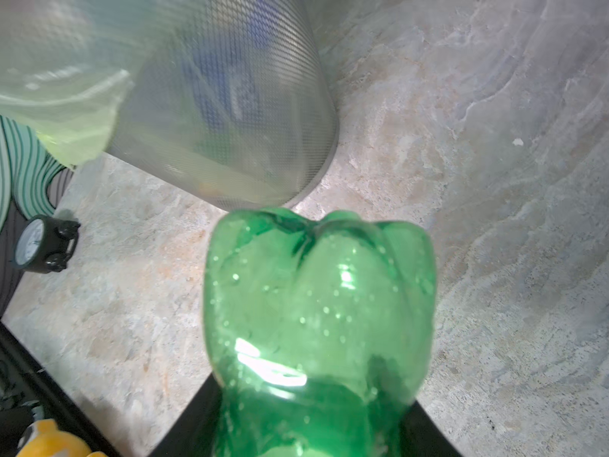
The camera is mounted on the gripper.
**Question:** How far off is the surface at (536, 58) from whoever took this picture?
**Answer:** about 27.0cm

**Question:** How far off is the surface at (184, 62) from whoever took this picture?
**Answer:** about 15.1cm

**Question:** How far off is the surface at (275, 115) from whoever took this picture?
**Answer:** about 22.3cm

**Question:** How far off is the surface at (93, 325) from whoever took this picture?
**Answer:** about 41.3cm

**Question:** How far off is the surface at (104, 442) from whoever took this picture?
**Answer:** about 34.2cm

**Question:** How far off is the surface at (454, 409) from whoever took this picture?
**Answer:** about 21.8cm

